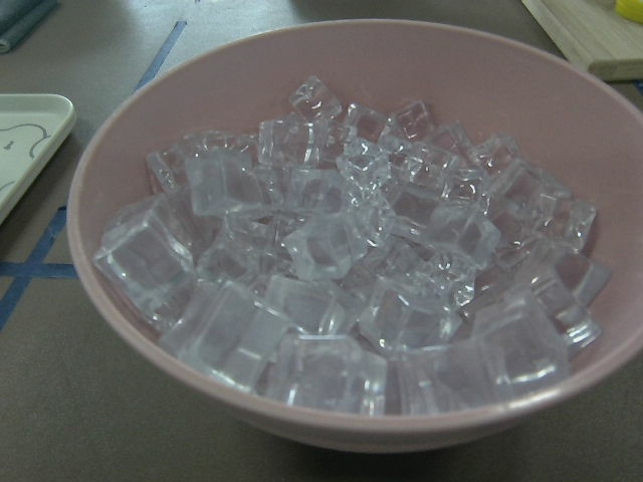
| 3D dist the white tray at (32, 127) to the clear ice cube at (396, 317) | 32.5cm |
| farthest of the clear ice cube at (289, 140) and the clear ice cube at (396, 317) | the clear ice cube at (289, 140) |
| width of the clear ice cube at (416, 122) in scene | 1.8cm |
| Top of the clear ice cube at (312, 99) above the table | 7.2cm |
